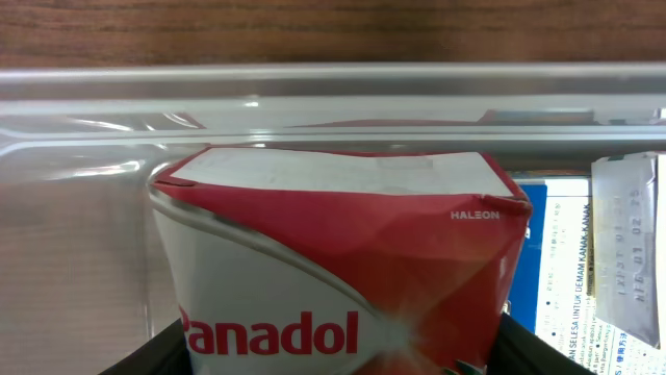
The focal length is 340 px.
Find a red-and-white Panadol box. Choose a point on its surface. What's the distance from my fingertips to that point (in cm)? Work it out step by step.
Where the fingertips would meet: at (332, 307), depth ≈ 9.5 cm
Red-and-white Panadol box: at (333, 260), depth ≈ 5.9 cm
Forward = object depth - fingertip depth = 5.9 - 9.5 = -3.6 cm
Right of the fingertips ≈ 0.1 cm
Down from the fingertips ≈ -2.1 cm
Distance = √(forward² + right² + down²) = √((-3.6)² + 0.1² + (-2.1)²) = 4.2 cm
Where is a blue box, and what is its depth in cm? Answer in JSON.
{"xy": [562, 260], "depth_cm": 11.1}
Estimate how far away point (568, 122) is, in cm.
13.8
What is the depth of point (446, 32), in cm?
13.6
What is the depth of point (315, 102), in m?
0.14
